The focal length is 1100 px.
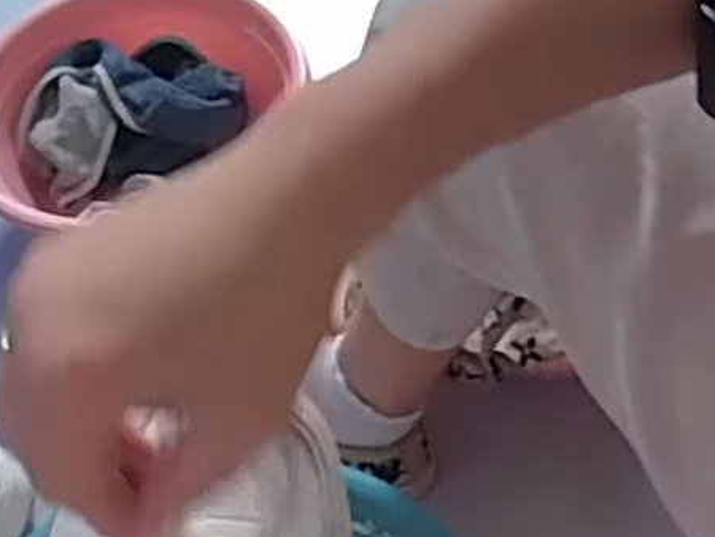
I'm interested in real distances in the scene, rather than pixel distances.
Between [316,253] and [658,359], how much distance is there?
22.9cm

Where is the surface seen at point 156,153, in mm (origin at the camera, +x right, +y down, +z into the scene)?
(-183, -107, 1019)

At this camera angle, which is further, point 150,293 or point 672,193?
point 672,193

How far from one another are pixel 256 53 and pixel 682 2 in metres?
0.799

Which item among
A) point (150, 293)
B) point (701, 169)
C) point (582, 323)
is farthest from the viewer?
point (582, 323)

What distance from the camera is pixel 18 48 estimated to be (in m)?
1.041

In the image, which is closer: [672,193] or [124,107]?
[672,193]

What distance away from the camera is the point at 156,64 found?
1.059 m

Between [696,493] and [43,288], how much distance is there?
0.318 meters

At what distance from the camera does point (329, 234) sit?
285 millimetres

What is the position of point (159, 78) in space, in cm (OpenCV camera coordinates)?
(-18.4, -17.9, 103.6)

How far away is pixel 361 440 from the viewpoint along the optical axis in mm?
805

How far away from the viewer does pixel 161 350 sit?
0.271 metres

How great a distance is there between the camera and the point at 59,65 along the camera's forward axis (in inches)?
41.09

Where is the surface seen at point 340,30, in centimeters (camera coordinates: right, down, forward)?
(-3.0, -44.2, 201.3)

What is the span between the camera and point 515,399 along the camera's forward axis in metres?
0.975

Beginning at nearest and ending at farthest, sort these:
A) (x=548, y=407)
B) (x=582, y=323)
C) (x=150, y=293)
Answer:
1. (x=150, y=293)
2. (x=582, y=323)
3. (x=548, y=407)

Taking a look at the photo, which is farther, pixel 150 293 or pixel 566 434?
pixel 566 434

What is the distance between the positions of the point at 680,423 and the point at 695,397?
0.018m

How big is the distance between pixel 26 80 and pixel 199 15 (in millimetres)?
174

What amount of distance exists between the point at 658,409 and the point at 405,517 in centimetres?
27.3

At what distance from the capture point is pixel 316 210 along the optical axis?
284mm

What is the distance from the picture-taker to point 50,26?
1.039 meters
